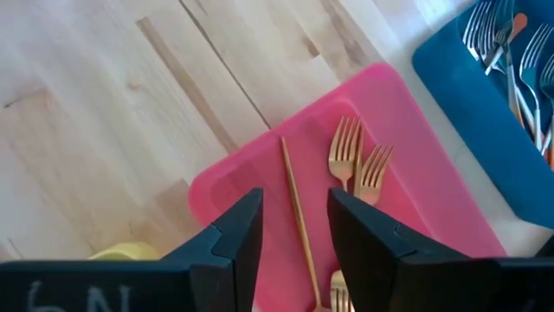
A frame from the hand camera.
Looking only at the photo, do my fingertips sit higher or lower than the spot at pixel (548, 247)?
higher

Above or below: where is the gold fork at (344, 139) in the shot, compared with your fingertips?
above

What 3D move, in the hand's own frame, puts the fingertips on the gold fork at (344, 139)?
5.6 cm to the right, then 2.6 cm down, then 16.8 cm forward

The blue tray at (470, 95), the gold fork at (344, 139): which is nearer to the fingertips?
the gold fork

